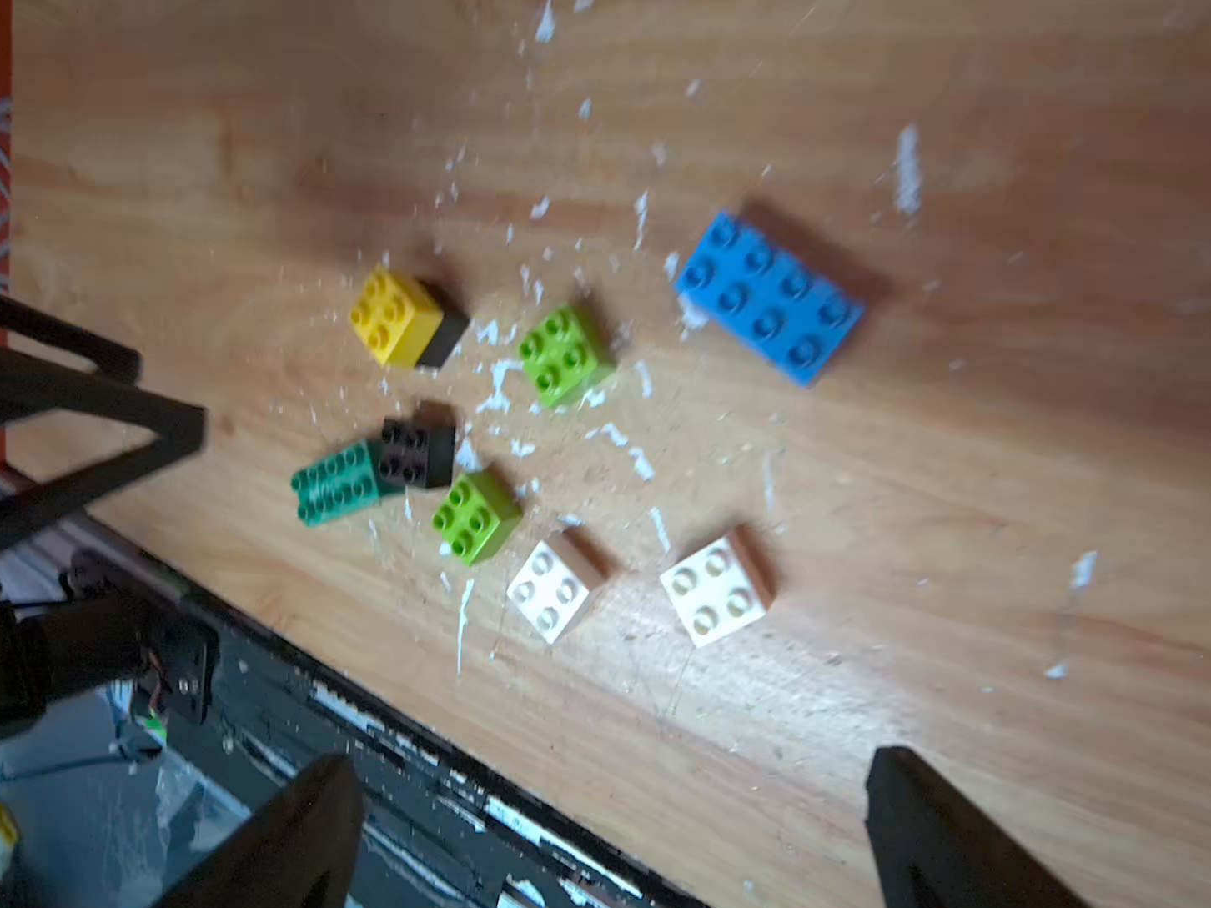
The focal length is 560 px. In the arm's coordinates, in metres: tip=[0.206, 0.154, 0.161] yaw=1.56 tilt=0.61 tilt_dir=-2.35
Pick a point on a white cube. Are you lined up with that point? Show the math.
White cube: at (559, 579)
Spot straight below the gripper: (777, 577)
Error right in the image: about -0.093 m
Error up in the image: about -0.008 m
Image right, in the arm's axes = (cos(yaw), sin(yaw)) = (cos(1.56), sin(1.56)) = (0.011, 1.000)
Image up, in the arm's axes = (-sin(yaw), cos(yaw)) = (-1.000, 0.011)
Move = error right * image right + error up * image up = -0.093 * (0.011, 1.000) + (-0.008) * (-1.000, 0.011) = (0.007, -0.093) m
Goal = tip + move = (0.206, 0.154) + (0.007, -0.093) = (0.213, 0.061) m
Length of the move = sqrt(0.007^2 + (-0.093)^2) = 0.093 m
Lined up (within 0.02 m)? 0.093 >= 0.02, so no
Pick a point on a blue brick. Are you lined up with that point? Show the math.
Blue brick: at (781, 308)
Spot straight below the gripper: (777, 577)
Error right in the image: about 0.003 m
Error up in the image: about 0.096 m
Image right, in the arm's axes = (cos(yaw), sin(yaw)) = (cos(1.56), sin(1.56)) = (0.011, 1.000)
Image up, in the arm's axes = (-sin(yaw), cos(yaw)) = (-1.000, 0.011)
Move = error right * image right + error up * image up = 0.003 * (0.011, 1.000) + 0.096 * (-1.000, 0.011) = (-0.096, 0.004) m
Goal = tip + move = (0.206, 0.154) + (-0.096, 0.004) = (0.110, 0.158) m
Length of the move = sqrt((-0.096)^2 + 0.004^2) = 0.096 m
Lined up (within 0.02 m)? 0.096 >= 0.02, so no
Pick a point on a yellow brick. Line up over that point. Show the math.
Yellow brick: at (398, 318)
Spot straight below the gripper: (777, 577)
Error right in the image: about -0.165 m
Error up in the image: about 0.101 m
Image right, in the arm's axes = (cos(yaw), sin(yaw)) = (cos(1.56), sin(1.56)) = (0.011, 1.000)
Image up, in the arm's axes = (-sin(yaw), cos(yaw)) = (-1.000, 0.011)
Move = error right * image right + error up * image up = -0.165 * (0.011, 1.000) + 0.101 * (-1.000, 0.011) = (-0.103, -0.164) m
Goal = tip + move = (0.206, 0.154) + (-0.103, -0.164) = (0.103, -0.010) m
Length of the move = sqrt((-0.103)^2 + (-0.164)^2) = 0.194 m
Already lined up (within 0.02 m)? 0.194 >= 0.02, so no
